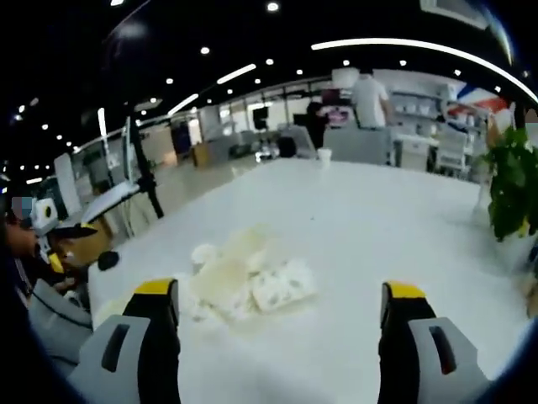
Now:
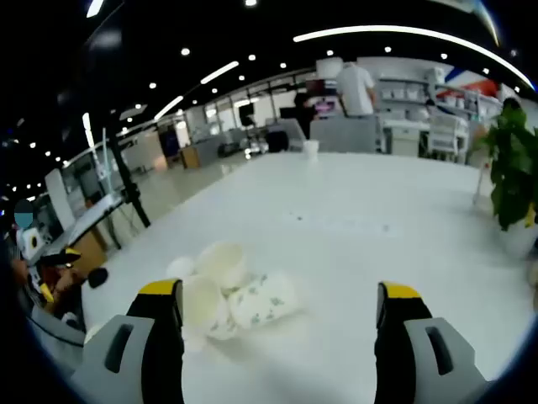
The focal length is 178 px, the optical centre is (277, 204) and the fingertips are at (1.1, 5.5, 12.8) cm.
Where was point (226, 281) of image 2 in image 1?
[249, 265]
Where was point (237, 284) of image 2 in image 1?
[258, 269]
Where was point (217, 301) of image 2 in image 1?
[241, 281]
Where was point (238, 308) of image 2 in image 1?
[258, 290]
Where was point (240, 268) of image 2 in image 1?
[258, 257]
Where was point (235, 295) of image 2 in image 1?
[257, 278]
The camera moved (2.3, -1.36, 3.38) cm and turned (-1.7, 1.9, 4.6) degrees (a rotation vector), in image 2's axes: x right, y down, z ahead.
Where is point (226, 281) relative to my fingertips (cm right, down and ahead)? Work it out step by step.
In image 1: (249, 265)
Lens distortion: too large to triangulate
Depth ≈ 19.0 cm
Right of the camera ≈ -6.0 cm
Down from the camera ≈ 9.0 cm
From the fingertips = (right, down, depth) − fingertips = (-6.0, 9.0, 19.0) − (1.1, 5.5, 12.8) = (-7.1, 3.5, 6.2) cm
Would the fingertips close on that exact spot? no
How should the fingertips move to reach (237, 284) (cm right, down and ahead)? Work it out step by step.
In image 1: (258, 269)
Lens distortion: too large to triangulate
Depth ≈ 20.8 cm
Right of the camera ≈ -5.1 cm
Down from the camera ≈ 10.3 cm
From the fingertips = (right, down, depth) − fingertips = (-5.1, 10.3, 20.8) − (1.1, 5.5, 12.8) = (-6.2, 4.8, 8.0) cm
Would the fingertips close on that exact spot? no
